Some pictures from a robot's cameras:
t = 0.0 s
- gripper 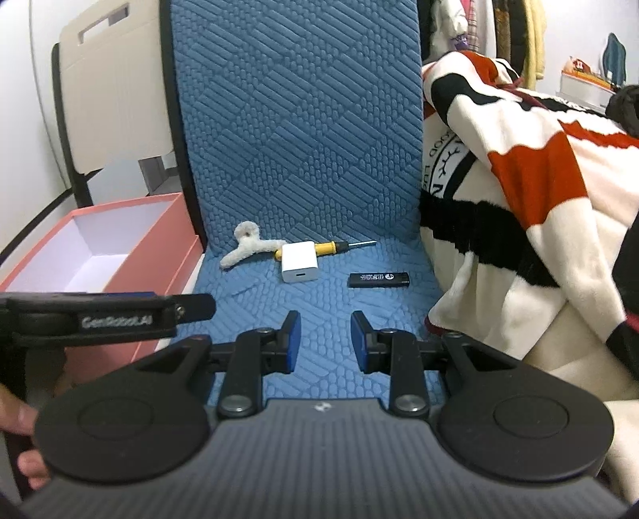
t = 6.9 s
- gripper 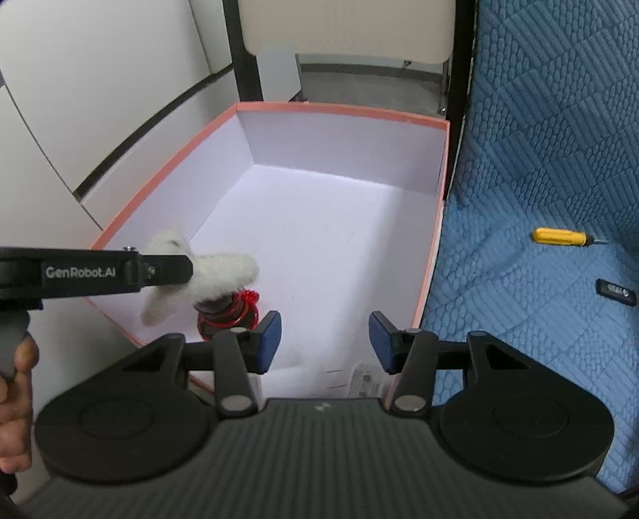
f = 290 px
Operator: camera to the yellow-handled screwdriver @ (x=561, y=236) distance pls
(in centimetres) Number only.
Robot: 31.4
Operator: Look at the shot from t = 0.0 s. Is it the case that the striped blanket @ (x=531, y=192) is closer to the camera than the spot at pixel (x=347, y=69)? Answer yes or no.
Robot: yes
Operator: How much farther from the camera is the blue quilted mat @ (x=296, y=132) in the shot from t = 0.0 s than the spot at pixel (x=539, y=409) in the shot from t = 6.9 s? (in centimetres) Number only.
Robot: 35.9
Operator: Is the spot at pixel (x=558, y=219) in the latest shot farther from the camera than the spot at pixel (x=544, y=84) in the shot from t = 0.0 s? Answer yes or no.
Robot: no
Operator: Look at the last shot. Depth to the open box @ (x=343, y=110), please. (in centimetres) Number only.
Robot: 35.0
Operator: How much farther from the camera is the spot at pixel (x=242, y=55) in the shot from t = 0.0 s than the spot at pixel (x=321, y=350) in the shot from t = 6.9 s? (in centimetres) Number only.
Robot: 5.7
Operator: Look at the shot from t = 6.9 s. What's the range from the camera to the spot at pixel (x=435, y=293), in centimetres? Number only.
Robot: 31.0
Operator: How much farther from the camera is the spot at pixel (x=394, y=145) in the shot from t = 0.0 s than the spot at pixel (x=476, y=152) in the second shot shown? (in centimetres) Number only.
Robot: 8.2
